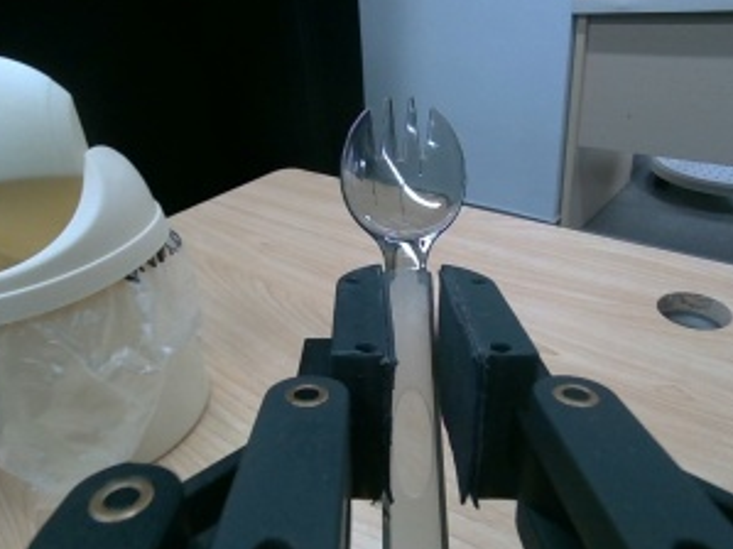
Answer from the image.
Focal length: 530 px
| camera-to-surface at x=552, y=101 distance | 1.48 m |
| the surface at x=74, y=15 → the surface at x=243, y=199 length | 0.76 m |
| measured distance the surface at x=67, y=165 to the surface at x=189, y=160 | 1.22 m |
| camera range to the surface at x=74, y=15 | 1.11 m |
